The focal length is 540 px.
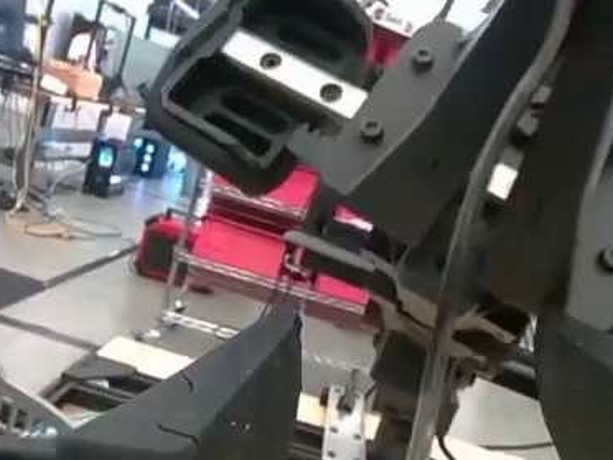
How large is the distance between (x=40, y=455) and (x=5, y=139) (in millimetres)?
4956

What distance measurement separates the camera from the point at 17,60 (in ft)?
13.014

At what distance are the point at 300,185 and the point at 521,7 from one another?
8.051 ft

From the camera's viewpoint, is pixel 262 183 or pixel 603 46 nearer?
pixel 603 46

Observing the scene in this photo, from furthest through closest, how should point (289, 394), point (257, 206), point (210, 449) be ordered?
point (257, 206), point (289, 394), point (210, 449)

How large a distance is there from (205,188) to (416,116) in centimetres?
254.0

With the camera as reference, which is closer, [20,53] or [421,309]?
[421,309]

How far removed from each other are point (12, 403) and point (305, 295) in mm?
2394

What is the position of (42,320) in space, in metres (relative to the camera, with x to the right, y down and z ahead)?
(-1.176, 0.410, 2.562)

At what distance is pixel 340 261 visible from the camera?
1106 millimetres

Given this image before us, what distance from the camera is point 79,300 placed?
2878mm

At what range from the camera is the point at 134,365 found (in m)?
0.692

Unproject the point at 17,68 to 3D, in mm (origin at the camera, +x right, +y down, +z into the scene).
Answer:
(-1963, -1108, 3947)

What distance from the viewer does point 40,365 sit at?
7.274ft

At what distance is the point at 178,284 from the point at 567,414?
288.3 centimetres

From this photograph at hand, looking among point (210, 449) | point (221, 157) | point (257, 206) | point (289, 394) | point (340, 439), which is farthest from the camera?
point (257, 206)

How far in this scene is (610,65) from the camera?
7.0 cm

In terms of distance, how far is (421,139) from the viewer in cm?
10.0

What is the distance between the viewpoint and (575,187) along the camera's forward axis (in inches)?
3.40

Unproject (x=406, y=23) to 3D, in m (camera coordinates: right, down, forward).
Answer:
(0.429, -0.879, 2.249)

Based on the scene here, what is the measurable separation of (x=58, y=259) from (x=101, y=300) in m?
0.558

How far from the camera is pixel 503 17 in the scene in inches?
2.98

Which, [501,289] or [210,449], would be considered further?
[501,289]
